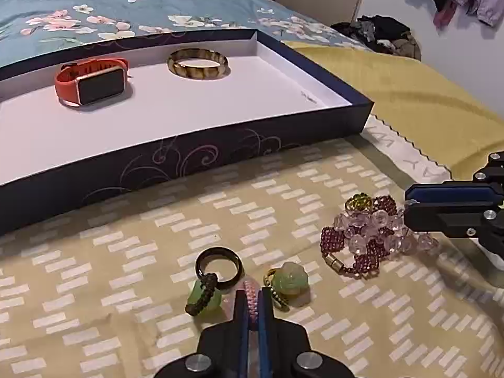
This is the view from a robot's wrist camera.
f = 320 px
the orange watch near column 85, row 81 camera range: 21 cm
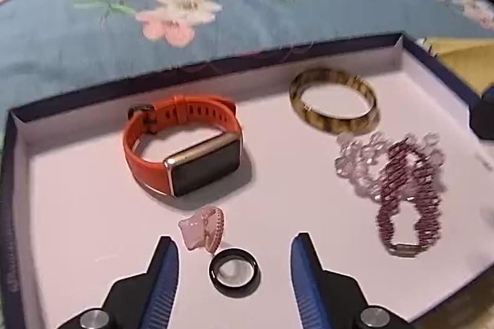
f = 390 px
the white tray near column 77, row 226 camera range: 19 cm
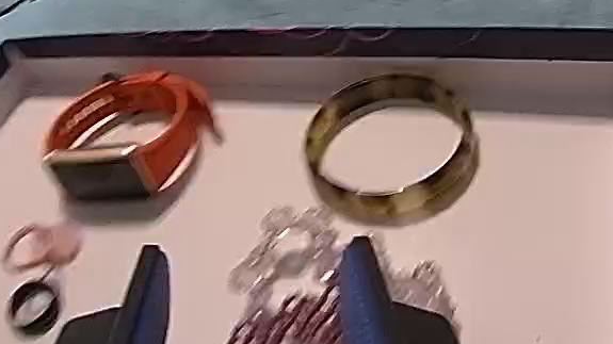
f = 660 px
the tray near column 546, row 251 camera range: 19 cm
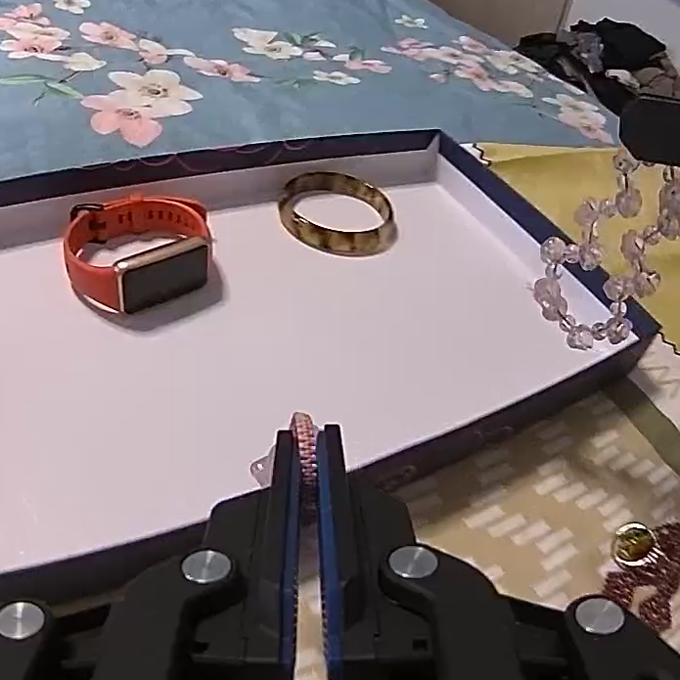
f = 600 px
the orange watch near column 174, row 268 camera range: 25 cm
